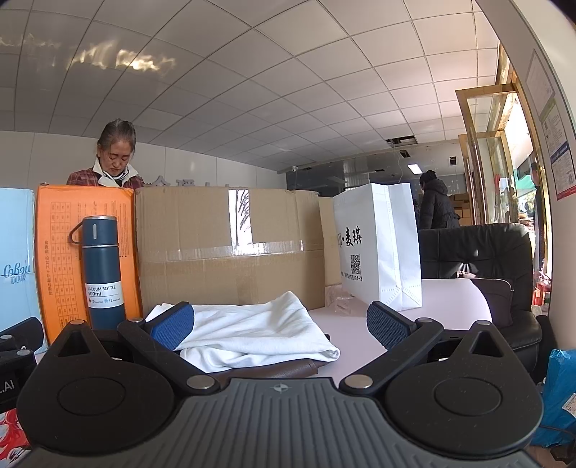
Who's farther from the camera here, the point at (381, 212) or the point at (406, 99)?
The point at (406, 99).
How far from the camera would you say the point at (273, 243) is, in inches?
23.1 inches.
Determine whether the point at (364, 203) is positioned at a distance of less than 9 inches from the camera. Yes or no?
No.
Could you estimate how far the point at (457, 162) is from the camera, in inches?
169.7 inches.
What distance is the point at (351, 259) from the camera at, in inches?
24.2 inches.
